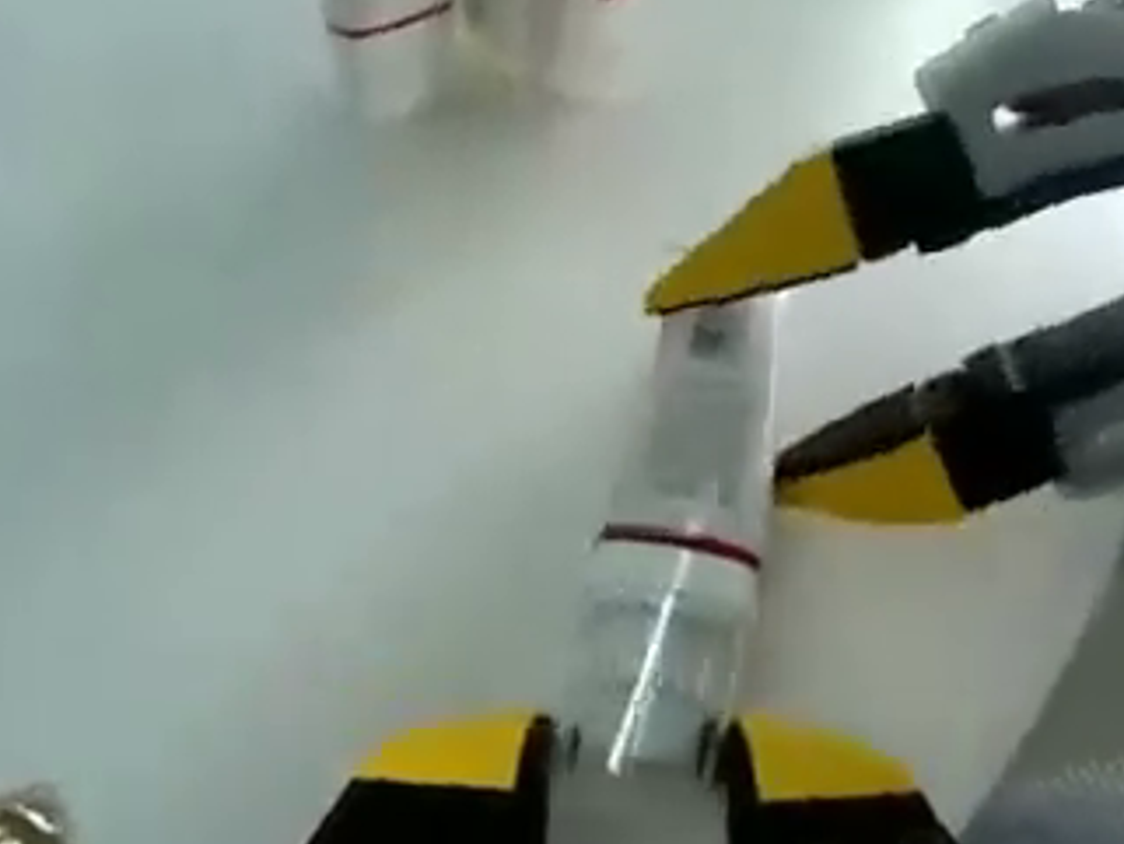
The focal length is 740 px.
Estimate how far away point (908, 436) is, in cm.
14.0
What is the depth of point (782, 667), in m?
0.147
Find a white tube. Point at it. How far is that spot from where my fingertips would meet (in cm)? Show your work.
Where the fingertips would meet: pixel (624, 661), depth ≈ 12.4 cm
White tube: pixel (670, 579), depth ≈ 11.8 cm
Forward = object depth - fingertip depth = 11.8 - 12.4 = -0.6 cm
Right of the fingertips ≈ 0.8 cm
Down from the fingertips ≈ -1.7 cm
Total distance = √(forward² + right² + down²) = √((-0.6)² + 0.8² + (-1.7)²) = 2.0 cm
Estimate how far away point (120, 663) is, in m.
0.116
